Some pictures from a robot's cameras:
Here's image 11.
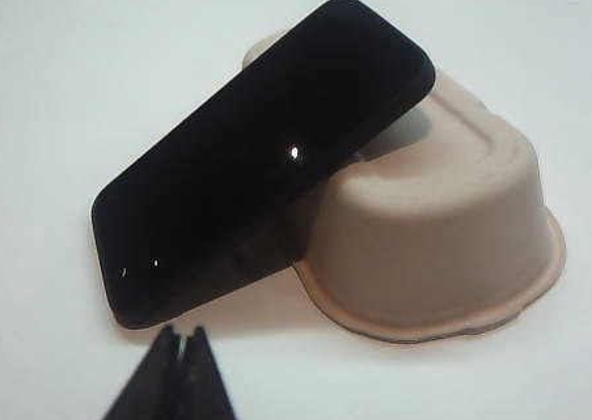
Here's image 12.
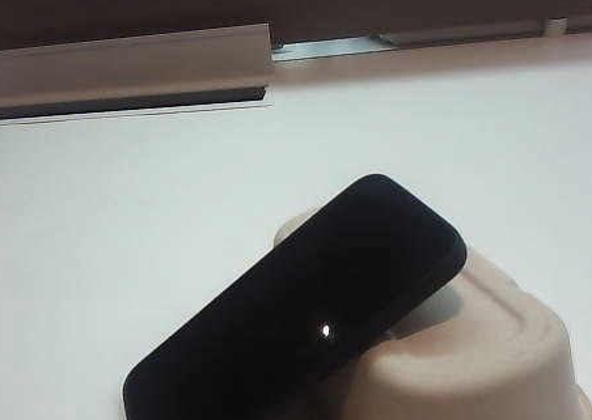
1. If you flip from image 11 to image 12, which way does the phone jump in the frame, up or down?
down
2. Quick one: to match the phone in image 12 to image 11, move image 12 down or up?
up
